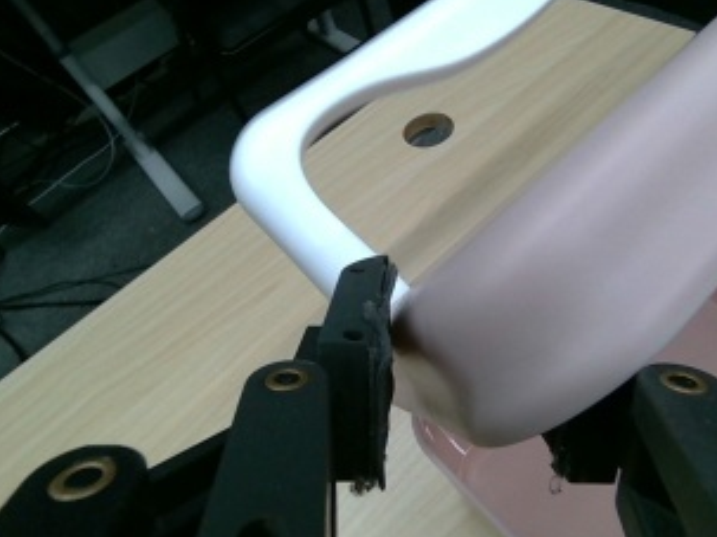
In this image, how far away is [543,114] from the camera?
46.5 centimetres

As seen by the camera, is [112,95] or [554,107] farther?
[112,95]

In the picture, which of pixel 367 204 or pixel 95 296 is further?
pixel 95 296

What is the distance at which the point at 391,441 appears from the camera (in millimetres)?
333

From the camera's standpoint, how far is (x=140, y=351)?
1.441 ft

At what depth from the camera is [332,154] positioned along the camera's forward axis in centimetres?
51.5

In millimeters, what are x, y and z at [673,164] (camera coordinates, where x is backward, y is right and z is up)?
(-76, 49, 16)

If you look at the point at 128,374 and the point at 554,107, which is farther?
the point at 554,107

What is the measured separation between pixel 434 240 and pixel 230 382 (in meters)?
0.19

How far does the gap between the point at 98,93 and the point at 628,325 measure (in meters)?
1.68

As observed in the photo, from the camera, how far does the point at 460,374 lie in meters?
0.08

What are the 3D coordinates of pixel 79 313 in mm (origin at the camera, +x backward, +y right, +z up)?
(-1413, -725, -118)

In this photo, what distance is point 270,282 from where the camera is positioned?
1.445ft

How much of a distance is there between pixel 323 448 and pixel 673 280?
0.06m

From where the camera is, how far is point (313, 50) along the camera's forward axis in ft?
5.96

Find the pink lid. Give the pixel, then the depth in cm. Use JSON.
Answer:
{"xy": [618, 228], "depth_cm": 7.4}

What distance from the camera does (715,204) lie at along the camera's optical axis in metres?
0.07

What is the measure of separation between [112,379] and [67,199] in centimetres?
150.5

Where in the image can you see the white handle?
[299,192]
